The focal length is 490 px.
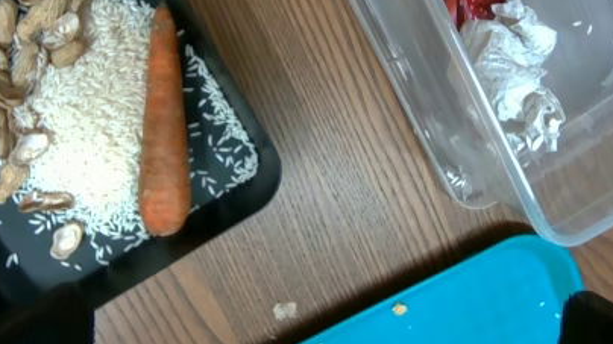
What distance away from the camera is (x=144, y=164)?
274 mm

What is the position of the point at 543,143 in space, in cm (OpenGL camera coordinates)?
(12.9, 1.6, -26.0)

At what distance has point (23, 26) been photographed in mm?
260

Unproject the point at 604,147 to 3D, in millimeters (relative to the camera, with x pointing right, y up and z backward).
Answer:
(205, 17, -328)

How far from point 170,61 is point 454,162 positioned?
0.630ft

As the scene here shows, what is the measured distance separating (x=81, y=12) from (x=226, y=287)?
0.182 m

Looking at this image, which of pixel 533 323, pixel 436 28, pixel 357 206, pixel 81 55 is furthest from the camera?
pixel 533 323

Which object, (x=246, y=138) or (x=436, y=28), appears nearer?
(x=436, y=28)

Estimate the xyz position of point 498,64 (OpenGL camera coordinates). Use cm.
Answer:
(10.0, 5.6, -24.9)

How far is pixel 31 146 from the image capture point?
27.4cm

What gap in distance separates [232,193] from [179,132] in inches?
2.12

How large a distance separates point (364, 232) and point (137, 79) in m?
0.171

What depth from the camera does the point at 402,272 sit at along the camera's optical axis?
34.1 centimetres

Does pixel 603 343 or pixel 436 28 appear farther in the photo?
pixel 436 28

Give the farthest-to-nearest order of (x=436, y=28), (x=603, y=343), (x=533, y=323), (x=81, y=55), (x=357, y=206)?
(x=533, y=323) > (x=357, y=206) > (x=81, y=55) > (x=436, y=28) > (x=603, y=343)

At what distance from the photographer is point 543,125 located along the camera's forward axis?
0.253 metres

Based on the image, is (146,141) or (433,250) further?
(433,250)

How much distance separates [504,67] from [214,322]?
23.2cm

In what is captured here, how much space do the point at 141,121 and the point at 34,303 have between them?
0.682 feet

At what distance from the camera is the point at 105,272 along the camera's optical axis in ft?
0.984

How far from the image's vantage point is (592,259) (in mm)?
369

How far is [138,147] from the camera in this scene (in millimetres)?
283

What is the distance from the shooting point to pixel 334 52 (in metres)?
0.304
